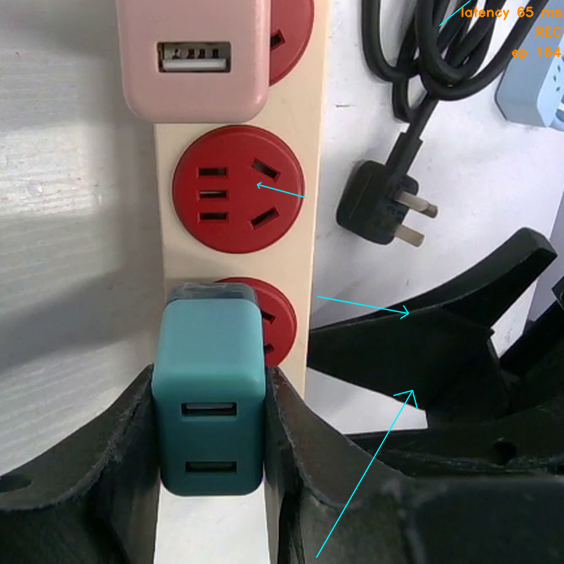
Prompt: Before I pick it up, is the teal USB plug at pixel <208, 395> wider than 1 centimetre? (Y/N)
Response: Y

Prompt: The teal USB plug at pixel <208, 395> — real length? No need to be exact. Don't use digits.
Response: six centimetres

